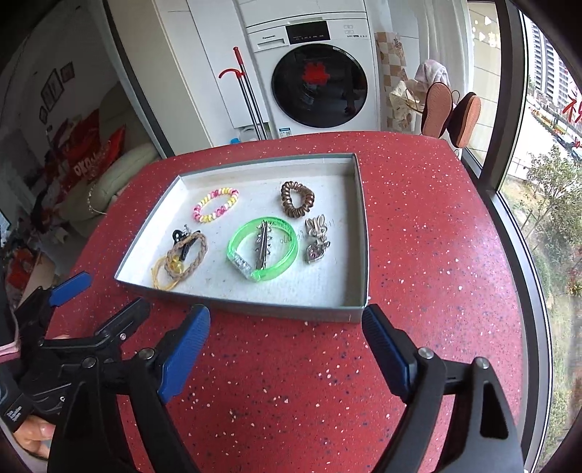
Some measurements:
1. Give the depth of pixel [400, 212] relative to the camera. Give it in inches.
9.3 inches.
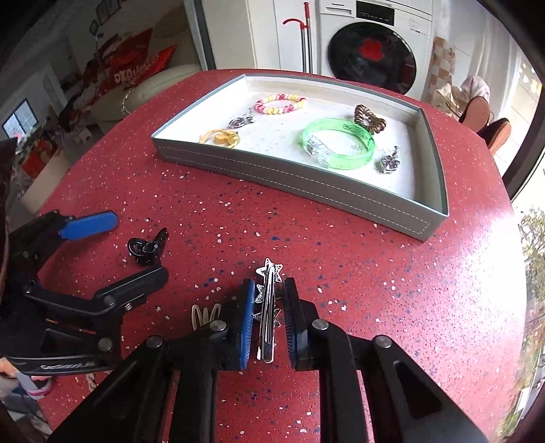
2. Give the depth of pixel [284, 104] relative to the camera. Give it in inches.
10.1 inches.
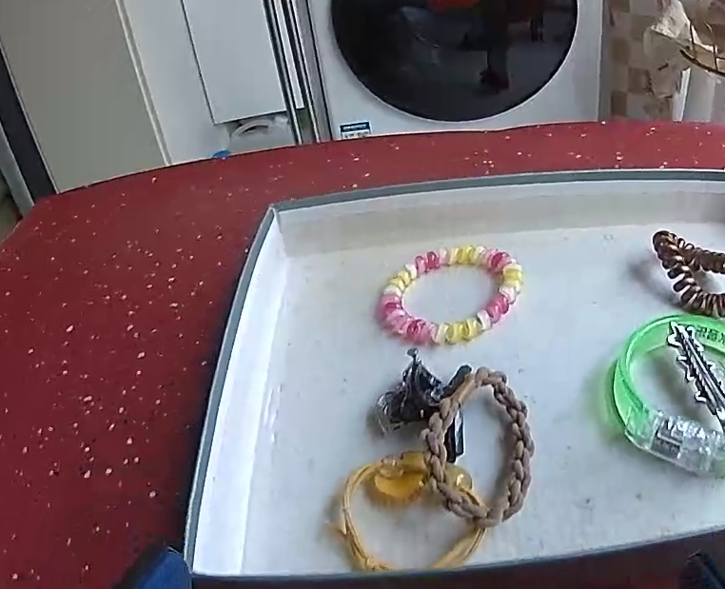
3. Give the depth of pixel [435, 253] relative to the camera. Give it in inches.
11.8 inches.
